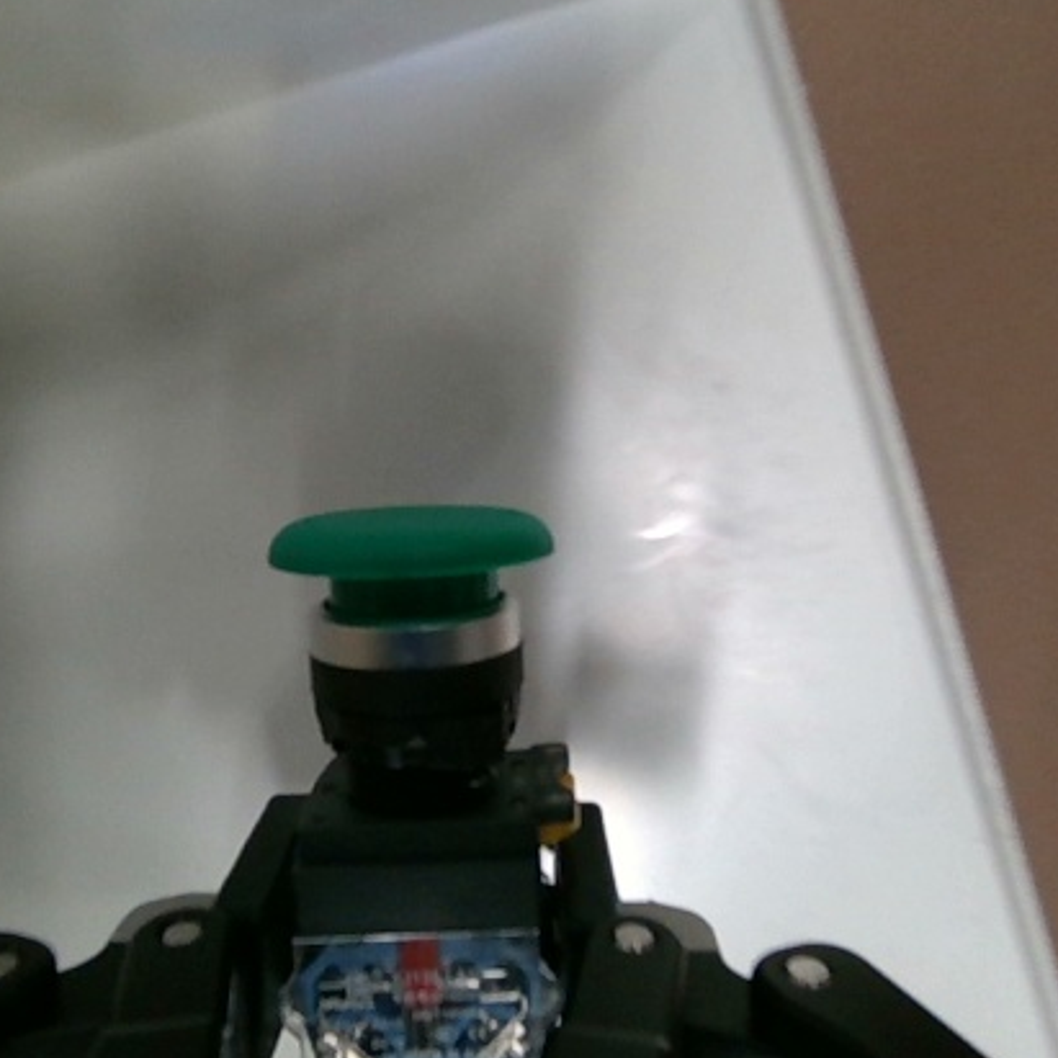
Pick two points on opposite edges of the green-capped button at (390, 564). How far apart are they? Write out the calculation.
True size ≈ 3.3 cm
Edges: (276, 568), (534, 561)
Apparent size = √((534 − 276)² + (568 − 561)²) = 258 px
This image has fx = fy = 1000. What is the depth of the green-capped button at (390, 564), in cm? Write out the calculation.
Distance = focal length × true size ÷ apparent size = 1000 × 3.3 ÷ 258 = 12.8 cm
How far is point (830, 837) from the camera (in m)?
0.187
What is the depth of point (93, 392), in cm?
16.9
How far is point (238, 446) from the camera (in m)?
0.173
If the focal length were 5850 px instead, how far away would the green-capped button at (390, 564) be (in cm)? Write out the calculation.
Distance = focal length × true size ÷ apparent size = 5850 × 3.3 ÷ 258 = 74.8 cm
